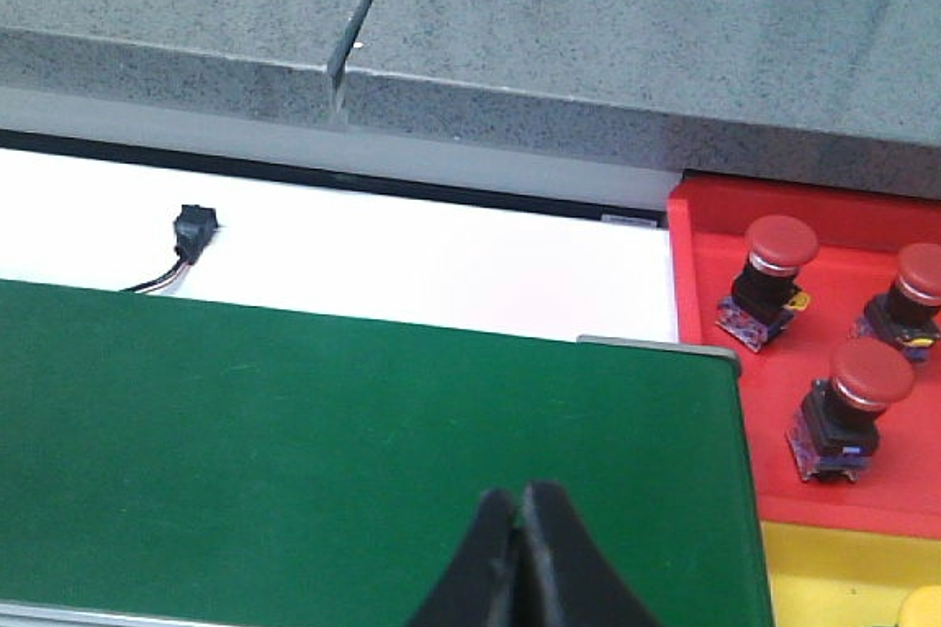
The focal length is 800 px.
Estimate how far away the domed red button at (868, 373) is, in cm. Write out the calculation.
True size ≈ 3.5 cm
Edges: (832, 373), (912, 373)
Size in pixels = 912 − 832 = 80 px
Depth = focal length × true size ÷ size in pixels = 800 × 3.5 ÷ 80 = 35.0 cm
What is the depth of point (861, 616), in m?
0.38
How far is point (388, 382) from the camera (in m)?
0.35
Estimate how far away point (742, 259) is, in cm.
53.3
